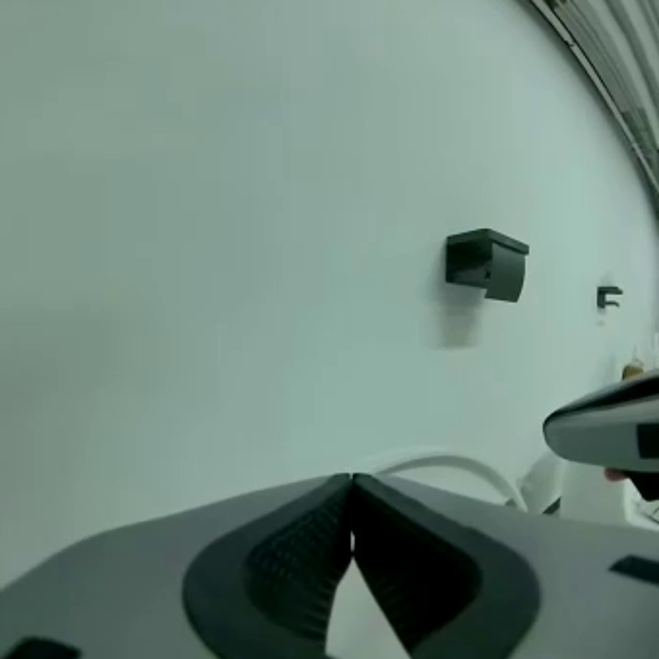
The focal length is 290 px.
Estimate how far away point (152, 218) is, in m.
0.324
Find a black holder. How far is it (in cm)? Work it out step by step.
Pixel: (487, 258)
Opposite edges: (476, 287), (495, 231)
Size in the image = √((495 − 476)² + (287 − 231)²) = 59 px
Actual size ≈ 11.1 cm
Depth = focal length × actual size ÷ size in the image = 290 × 11.1 ÷ 59 = 54.6 cm
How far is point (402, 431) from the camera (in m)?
0.558
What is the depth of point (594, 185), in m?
1.103
